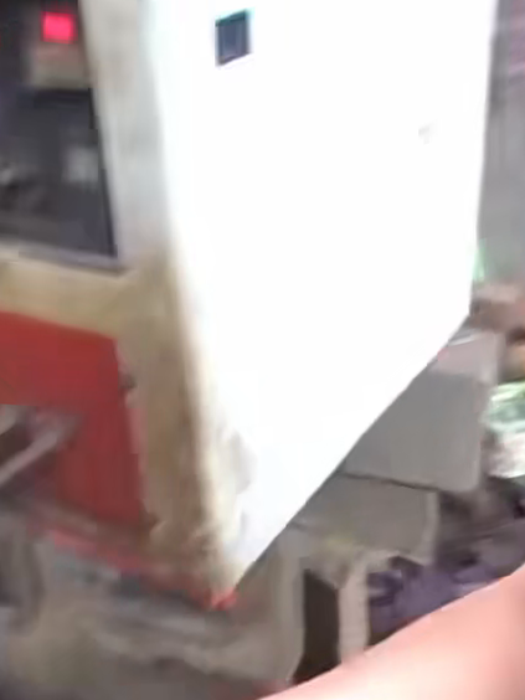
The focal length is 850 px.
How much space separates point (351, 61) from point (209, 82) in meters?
0.26

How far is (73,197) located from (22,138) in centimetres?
5.4

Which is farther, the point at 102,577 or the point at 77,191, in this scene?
the point at 102,577

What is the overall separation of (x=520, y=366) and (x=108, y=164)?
3.815 feet

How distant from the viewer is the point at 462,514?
1.35 metres

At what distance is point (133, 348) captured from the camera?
61.1 centimetres

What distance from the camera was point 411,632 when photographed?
16.47 inches

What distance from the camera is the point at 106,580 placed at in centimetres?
74.6

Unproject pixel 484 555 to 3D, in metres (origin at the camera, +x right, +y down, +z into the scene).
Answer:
(0.303, 0.287, 1.205)

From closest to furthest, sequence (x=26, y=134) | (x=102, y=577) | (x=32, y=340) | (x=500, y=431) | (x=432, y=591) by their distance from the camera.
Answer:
(x=26, y=134), (x=32, y=340), (x=102, y=577), (x=432, y=591), (x=500, y=431)

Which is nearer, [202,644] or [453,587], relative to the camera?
[202,644]

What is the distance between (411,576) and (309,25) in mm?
741

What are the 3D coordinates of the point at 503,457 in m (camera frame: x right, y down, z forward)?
(0.378, 0.175, 1.407)

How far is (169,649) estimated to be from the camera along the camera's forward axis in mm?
706

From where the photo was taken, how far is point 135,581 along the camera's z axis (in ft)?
2.46

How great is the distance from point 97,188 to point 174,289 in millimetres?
110

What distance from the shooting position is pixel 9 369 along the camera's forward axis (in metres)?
0.67

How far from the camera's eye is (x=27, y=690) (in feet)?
2.19

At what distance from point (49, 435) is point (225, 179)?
10.31 inches

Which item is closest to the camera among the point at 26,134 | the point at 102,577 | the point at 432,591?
the point at 26,134

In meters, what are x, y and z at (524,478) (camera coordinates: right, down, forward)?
(0.411, 0.209, 1.406)

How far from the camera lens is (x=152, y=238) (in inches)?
26.70

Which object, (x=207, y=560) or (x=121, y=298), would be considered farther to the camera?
(x=207, y=560)
